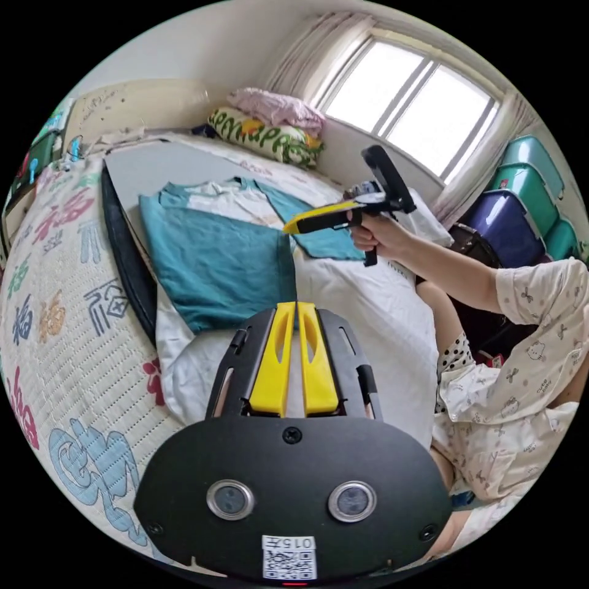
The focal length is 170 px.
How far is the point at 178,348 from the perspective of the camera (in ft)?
0.711

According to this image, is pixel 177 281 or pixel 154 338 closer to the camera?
pixel 154 338

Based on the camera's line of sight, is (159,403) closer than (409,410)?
Yes

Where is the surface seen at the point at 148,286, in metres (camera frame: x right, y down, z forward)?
(-0.278, -0.028, 0.254)

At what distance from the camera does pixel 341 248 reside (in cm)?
59.0

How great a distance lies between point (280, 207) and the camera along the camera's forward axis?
61.2cm

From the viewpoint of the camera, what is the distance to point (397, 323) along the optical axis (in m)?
0.481

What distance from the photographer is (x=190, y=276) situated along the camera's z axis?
28.3 centimetres

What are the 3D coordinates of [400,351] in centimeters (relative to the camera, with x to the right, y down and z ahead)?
(28.9, 13.9, 41.6)

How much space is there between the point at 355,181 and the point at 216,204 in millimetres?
2320

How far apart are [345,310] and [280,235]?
0.278m

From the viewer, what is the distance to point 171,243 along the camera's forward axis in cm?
30.4

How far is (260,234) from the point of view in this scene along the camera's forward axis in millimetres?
449

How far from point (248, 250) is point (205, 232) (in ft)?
0.397

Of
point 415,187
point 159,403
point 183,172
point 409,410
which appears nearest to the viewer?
point 159,403

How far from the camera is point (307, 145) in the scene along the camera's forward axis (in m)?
1.645

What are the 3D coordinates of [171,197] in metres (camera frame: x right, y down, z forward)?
(-0.390, -0.323, 0.397)

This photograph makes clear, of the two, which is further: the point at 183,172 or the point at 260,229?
the point at 183,172

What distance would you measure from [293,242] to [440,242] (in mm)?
1003

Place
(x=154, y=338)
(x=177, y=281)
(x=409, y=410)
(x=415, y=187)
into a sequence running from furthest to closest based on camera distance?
(x=415, y=187)
(x=409, y=410)
(x=177, y=281)
(x=154, y=338)

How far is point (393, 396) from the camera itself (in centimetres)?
32.3

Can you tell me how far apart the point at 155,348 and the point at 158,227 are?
27.3 cm

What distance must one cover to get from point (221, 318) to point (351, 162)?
2.665 m
